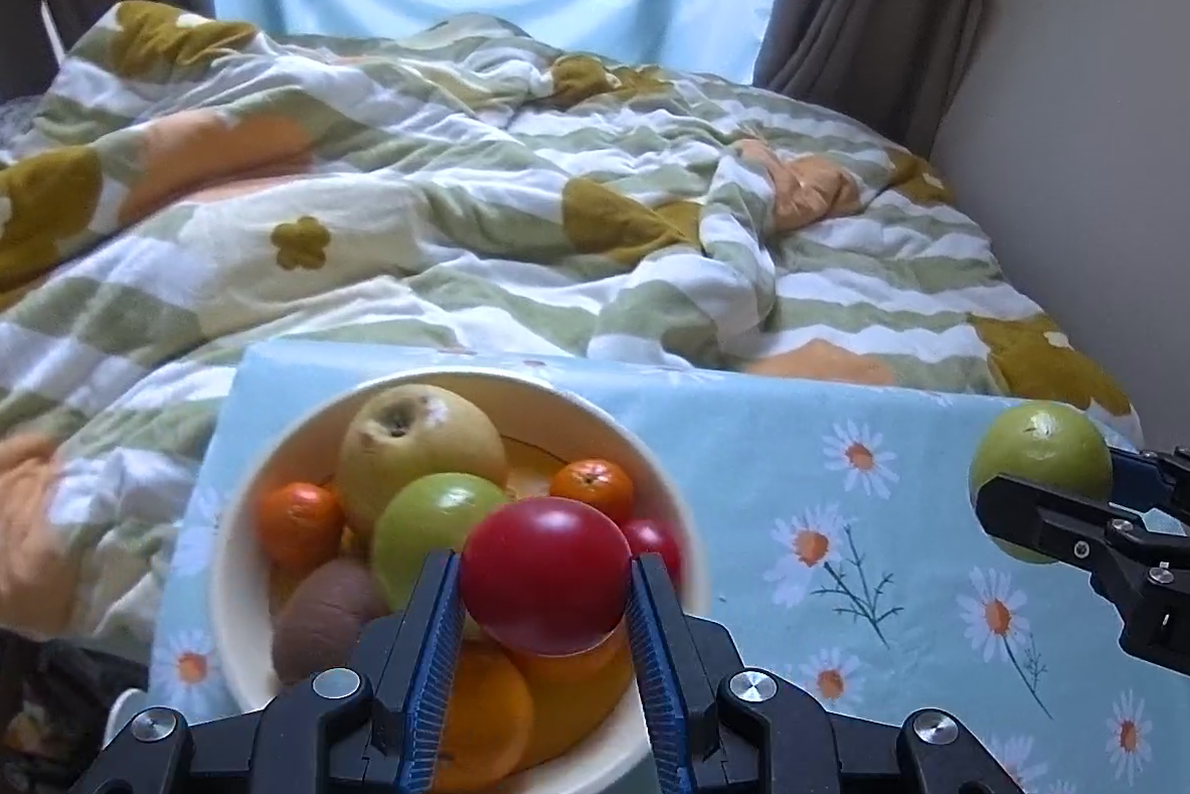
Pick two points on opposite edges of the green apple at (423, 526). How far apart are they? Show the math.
Real size ≈ 4.5 cm
Edge pixels: (374, 574), (477, 476)
Size in pixels = sqrt((477 - 374)^2 + (574 - 476)^2) = 142 px
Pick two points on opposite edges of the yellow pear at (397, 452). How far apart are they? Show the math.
Real size ≈ 6.6 cm
Edge pixels: (335, 476), (490, 418)
Size in pixels = sqrt((490 - 335)^2 + (476 - 418)^2) = 165 px
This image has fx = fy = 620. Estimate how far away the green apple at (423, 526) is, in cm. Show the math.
Distance = focal length * real size / size in pixels = 620 * 4.5 / 142 = 19.6 cm
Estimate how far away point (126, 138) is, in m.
0.579
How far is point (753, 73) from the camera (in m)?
1.323
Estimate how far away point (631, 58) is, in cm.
130.7
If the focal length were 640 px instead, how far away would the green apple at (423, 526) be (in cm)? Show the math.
Distance = focal length * real size / size in pixels = 640 * 4.5 / 142 = 20.3 cm
